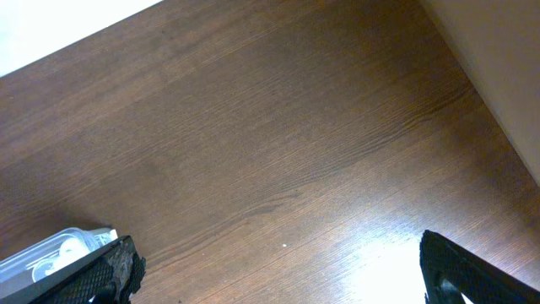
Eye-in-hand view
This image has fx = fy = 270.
- Let me check the distance from the surface at [71, 132] to the surface at [465, 289].
- 55.1 cm
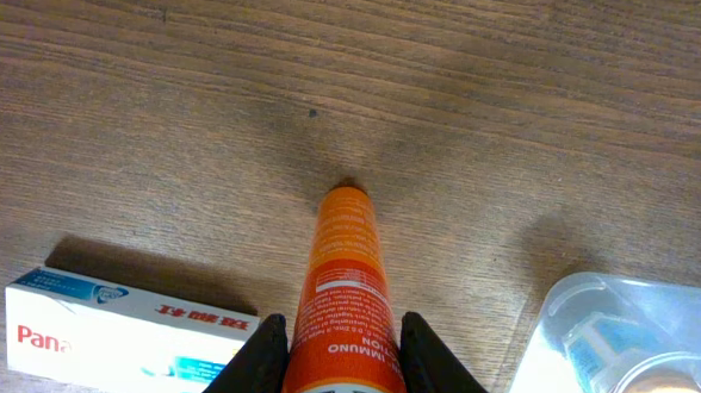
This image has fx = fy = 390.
- Let me check the distance from the surface at [260, 1] to the surface at [380, 375].
- 15.4 cm
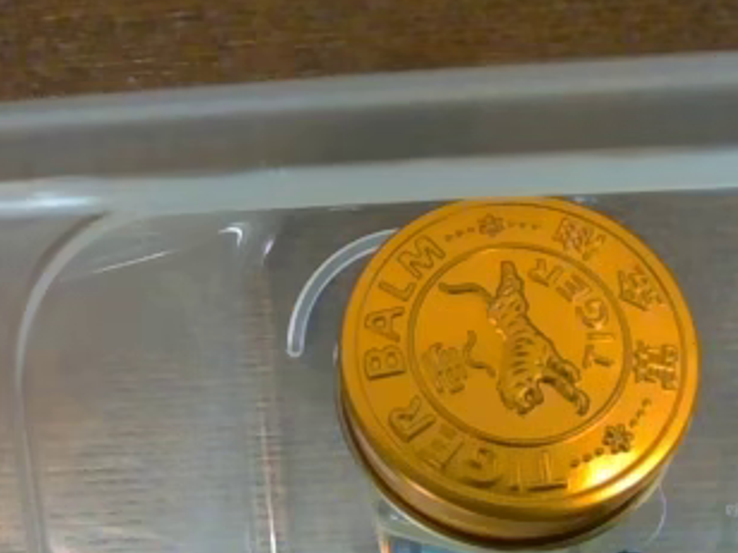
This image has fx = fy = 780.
- Let me check the distance from the surface at [190, 242] to the surface at [240, 65].
- 3.3 cm
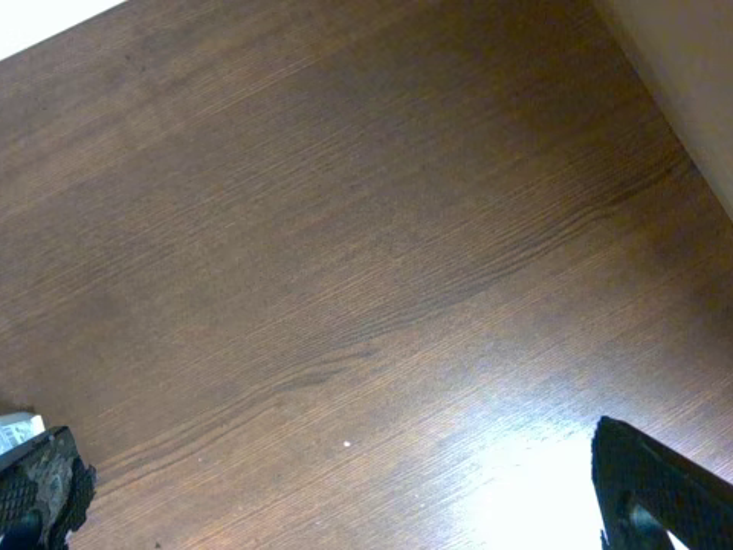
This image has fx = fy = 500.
- Let me check the distance from the surface at [715, 274] to the surface at [596, 336].
- 13.7 cm
